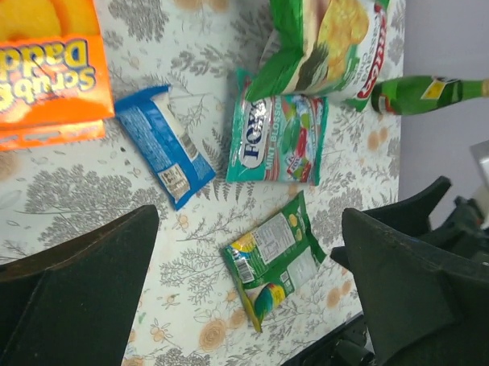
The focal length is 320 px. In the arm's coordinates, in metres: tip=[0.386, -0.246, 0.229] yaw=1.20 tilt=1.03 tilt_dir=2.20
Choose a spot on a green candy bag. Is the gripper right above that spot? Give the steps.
Green candy bag: pixel (276, 257)
Going straight down, the gripper lands at: (107, 182)
Gap right in the picture ≈ 0.209 m
Gap up in the picture ≈ -0.113 m
Picture right, in the arm's axes = (cos(yaw), sin(yaw)) = (cos(1.20), sin(1.20)) = (0.362, 0.932)
Picture up, in the arm's axes = (-sin(yaw), cos(yaw)) = (-0.932, 0.362)
Move = gap right × picture right + gap up × picture up = 0.209 × (0.362, 0.932) + (-0.113) × (-0.932, 0.362) = (0.181, 0.154) m
Target = tip + move = (0.386, -0.246) + (0.181, 0.154) = (0.567, -0.092) m
Distance to move = √(0.181² + 0.154²) = 0.238 m
Lined up (within 0.02 m)? 0.238 ≥ 0.02, so no
